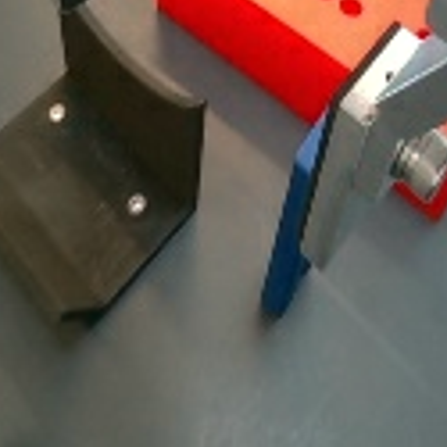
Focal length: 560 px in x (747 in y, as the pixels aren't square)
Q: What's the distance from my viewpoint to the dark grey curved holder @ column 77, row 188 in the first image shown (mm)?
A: approx. 336 millimetres
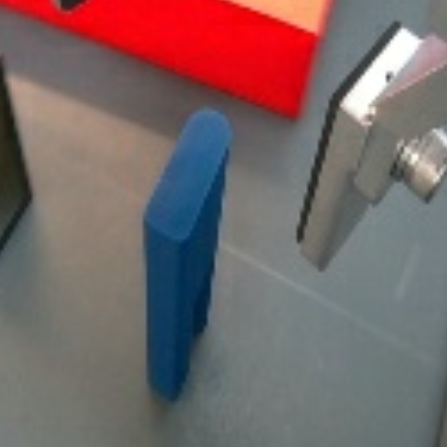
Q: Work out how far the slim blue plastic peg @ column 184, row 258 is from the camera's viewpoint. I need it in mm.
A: approx. 170 millimetres
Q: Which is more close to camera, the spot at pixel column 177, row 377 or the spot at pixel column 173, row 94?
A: the spot at pixel column 177, row 377
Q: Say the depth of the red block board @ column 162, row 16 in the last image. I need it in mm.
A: approx. 302 millimetres
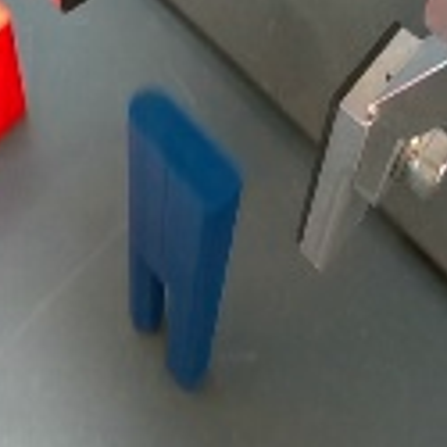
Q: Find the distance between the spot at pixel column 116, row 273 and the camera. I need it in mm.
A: approx. 256 millimetres
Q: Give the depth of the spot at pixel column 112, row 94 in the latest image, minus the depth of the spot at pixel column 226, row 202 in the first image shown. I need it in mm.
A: -50 millimetres
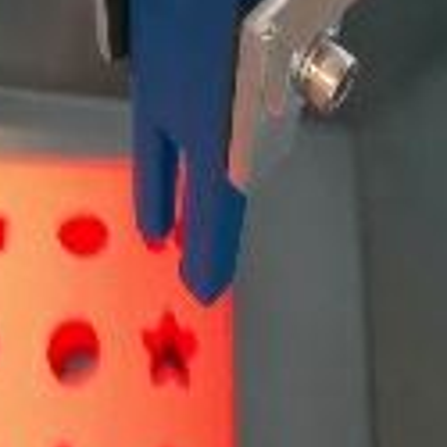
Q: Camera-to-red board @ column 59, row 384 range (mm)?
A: approx. 365 millimetres
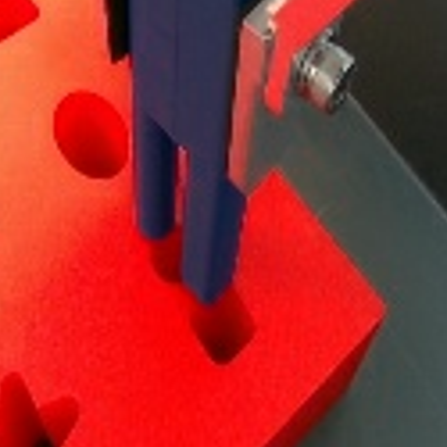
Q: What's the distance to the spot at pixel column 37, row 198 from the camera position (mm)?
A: approx. 201 millimetres
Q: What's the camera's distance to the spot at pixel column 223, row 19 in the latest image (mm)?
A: approx. 117 millimetres
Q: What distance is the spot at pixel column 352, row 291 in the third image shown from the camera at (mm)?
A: approx. 268 millimetres
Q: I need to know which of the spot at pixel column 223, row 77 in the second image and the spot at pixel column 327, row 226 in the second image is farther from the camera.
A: the spot at pixel column 223, row 77 in the second image
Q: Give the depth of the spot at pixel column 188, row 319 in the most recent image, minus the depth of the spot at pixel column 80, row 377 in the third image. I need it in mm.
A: -47 millimetres
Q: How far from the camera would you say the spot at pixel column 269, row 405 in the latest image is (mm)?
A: approx. 177 millimetres
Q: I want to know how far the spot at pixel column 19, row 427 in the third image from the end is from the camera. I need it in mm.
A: approx. 220 millimetres
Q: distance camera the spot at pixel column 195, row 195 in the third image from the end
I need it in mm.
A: approx. 156 millimetres
